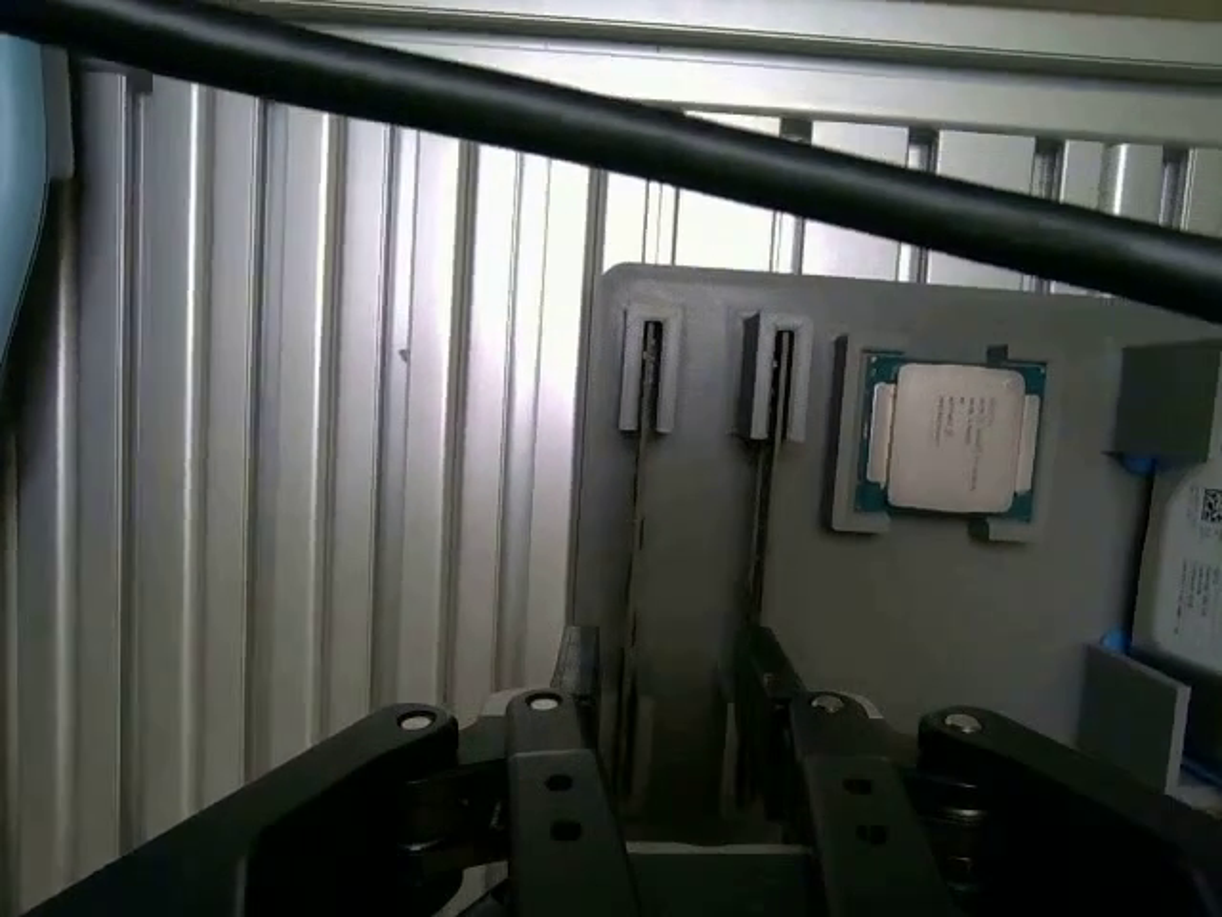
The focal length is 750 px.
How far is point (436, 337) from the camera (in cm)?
23.3
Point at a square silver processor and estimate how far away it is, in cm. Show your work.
Location: (948, 430)
Edge pixels: (872, 431), (1031, 445)
Size in pixels = √((1031 - 872)² + (445 - 431)²) = 160 px
Real size ≈ 4.8 cm
Depth = focal length × real size / size in pixels = 750 × 4.8 / 160 = 22.5 cm
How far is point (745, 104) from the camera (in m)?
0.228
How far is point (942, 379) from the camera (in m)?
0.214
